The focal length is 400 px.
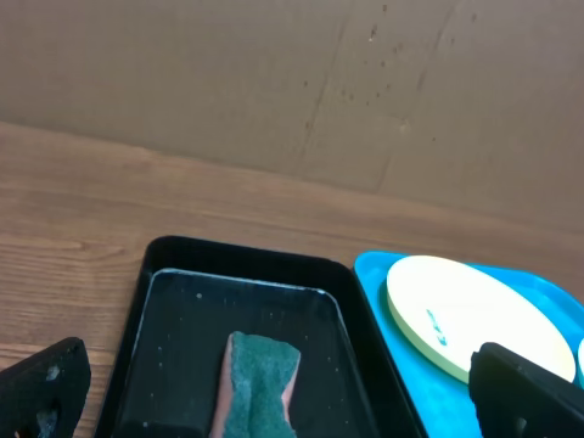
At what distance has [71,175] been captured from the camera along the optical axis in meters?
0.454

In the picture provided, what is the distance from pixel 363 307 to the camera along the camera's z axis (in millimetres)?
344

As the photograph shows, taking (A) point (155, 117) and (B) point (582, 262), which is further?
(B) point (582, 262)

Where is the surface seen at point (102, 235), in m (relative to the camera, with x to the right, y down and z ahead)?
(-0.184, 0.016, 0.379)

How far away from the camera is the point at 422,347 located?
0.356 m

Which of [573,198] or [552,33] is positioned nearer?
[552,33]

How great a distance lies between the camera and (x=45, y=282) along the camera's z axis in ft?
1.014

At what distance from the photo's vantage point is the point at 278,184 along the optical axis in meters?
0.593

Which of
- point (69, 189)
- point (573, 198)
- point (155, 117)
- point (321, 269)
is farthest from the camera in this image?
point (573, 198)

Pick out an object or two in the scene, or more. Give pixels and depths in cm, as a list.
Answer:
- brown cardboard wall [280, 85]: 56.6 cm

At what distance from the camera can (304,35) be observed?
21.16 inches

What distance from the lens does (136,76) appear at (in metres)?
0.530

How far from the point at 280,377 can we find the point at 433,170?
51.7 cm

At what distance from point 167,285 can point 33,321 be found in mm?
99

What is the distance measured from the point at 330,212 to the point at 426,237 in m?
0.145

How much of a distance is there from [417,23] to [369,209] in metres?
0.270

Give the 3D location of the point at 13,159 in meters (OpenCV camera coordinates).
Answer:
(-0.325, -0.069, 0.451)

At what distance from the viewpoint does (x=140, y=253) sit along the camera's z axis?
37.2 cm
